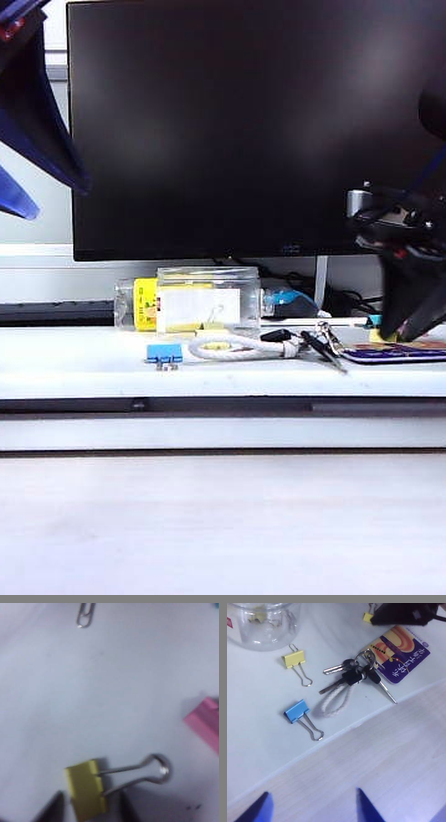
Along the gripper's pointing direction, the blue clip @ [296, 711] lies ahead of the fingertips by 13.4 cm.
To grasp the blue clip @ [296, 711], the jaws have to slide left.
